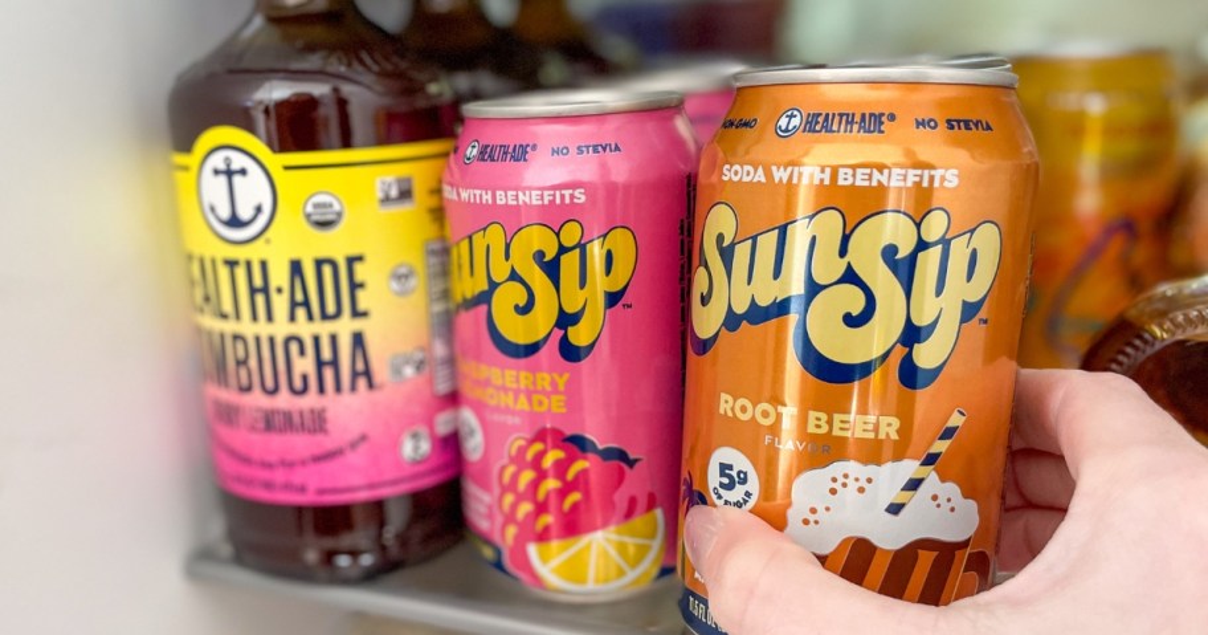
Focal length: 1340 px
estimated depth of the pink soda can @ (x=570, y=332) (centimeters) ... 30.7
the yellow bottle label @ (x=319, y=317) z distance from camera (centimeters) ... 32.8
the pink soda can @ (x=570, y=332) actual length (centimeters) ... 11.7
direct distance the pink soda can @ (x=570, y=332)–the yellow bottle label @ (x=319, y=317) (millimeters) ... 65
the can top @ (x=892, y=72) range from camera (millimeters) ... 267
